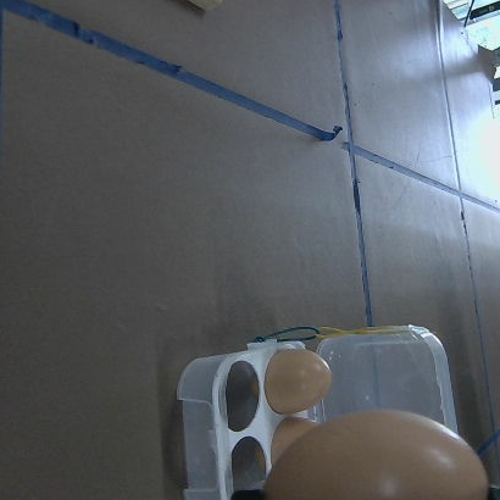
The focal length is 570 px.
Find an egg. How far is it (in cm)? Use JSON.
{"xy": [299, 378], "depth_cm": 37.8}
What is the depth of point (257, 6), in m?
0.514
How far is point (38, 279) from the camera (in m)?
0.285
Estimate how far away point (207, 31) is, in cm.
44.4
